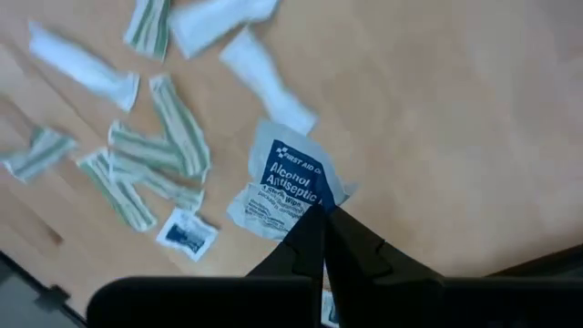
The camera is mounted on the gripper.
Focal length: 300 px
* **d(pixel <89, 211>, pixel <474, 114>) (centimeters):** 36.6
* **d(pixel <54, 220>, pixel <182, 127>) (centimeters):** 20.4
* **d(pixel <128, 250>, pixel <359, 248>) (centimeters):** 32.6
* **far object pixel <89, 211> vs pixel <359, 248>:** pixel <89, 211>
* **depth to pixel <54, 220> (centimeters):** 31.7
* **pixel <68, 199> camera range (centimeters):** 30.2
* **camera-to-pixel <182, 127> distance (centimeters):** 24.5
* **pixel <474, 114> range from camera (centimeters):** 21.5
